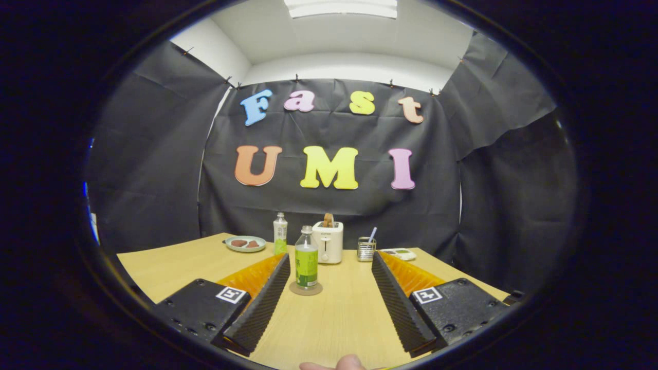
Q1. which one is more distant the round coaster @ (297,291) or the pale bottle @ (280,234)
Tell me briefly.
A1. That would be the pale bottle.

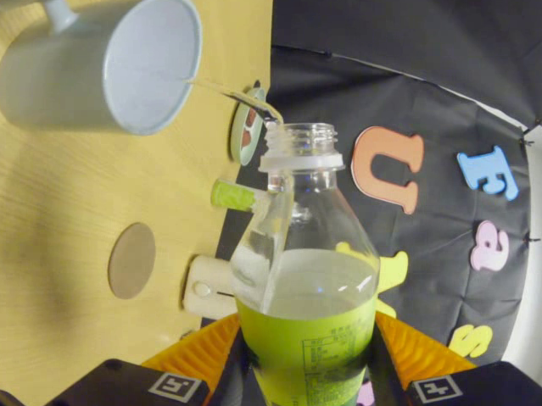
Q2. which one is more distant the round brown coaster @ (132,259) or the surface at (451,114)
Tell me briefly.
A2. That would be the surface at (451,114).

